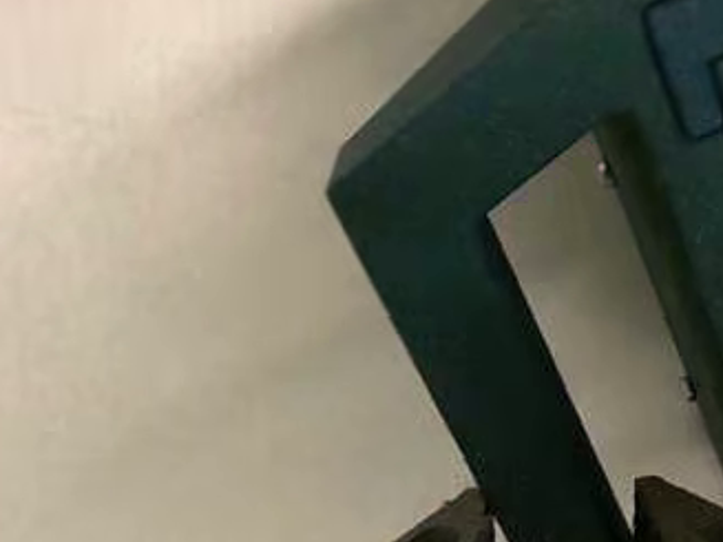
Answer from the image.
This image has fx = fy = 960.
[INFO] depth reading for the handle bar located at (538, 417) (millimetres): 122
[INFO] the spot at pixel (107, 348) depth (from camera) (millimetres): 222
